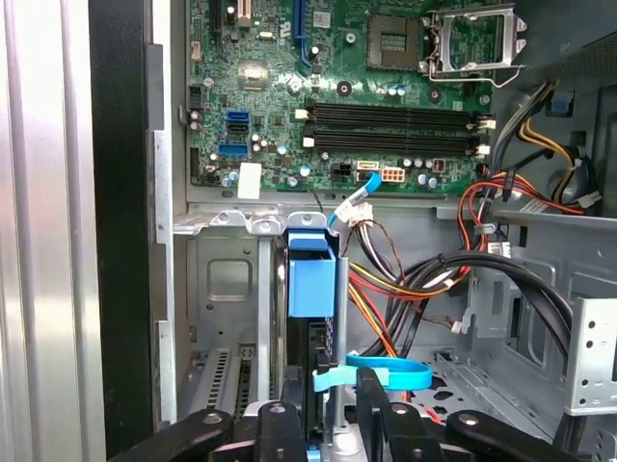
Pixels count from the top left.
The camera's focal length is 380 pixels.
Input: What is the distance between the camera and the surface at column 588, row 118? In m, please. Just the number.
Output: 0.342
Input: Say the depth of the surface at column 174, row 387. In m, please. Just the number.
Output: 0.162
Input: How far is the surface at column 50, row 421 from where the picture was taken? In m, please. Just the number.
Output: 0.327
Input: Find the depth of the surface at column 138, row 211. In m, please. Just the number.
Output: 0.145
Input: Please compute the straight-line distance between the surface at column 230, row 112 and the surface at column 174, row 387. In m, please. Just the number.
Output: 0.206
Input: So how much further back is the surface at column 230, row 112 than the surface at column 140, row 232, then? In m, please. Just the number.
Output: 0.146
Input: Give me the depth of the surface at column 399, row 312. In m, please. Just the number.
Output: 0.283
